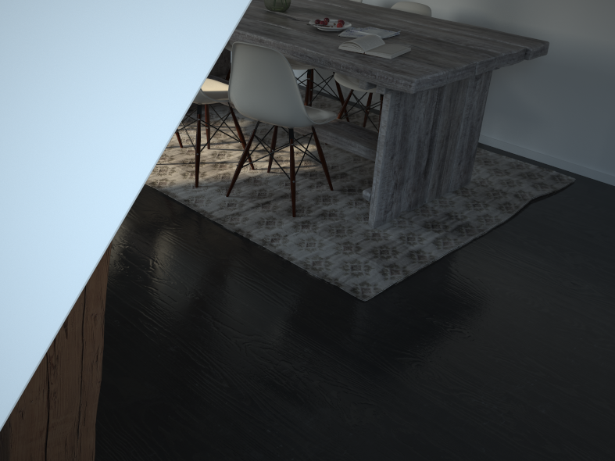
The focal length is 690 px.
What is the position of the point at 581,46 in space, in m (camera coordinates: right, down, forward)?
(1.48, -0.99, 3.85)

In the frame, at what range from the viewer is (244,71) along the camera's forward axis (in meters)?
3.09

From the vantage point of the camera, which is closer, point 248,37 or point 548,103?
point 248,37

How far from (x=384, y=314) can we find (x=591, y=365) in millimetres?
740

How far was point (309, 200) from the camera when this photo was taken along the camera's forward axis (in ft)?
11.4

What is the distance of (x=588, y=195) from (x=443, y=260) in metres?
1.21

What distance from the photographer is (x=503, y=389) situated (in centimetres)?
229

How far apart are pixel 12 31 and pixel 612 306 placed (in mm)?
2905

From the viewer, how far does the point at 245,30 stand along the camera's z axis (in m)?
3.26

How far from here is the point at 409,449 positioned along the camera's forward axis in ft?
6.62

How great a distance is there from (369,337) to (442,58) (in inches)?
49.5

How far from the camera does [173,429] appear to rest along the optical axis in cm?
202

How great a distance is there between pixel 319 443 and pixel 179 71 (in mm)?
1852

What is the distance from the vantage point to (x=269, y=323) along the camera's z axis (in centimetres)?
253

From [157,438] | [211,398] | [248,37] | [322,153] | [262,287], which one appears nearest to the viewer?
[157,438]

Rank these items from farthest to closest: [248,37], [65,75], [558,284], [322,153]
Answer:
[322,153] > [248,37] > [558,284] > [65,75]

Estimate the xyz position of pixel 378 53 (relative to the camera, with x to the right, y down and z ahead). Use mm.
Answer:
(296, -738, 2941)

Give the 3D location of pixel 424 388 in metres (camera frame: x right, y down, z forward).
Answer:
(0.38, 0.52, 2.27)

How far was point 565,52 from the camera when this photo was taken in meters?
3.92

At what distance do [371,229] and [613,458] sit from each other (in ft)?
4.91

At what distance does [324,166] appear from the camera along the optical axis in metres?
3.53

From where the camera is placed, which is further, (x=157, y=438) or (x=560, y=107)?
(x=560, y=107)

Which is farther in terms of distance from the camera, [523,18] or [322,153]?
[523,18]
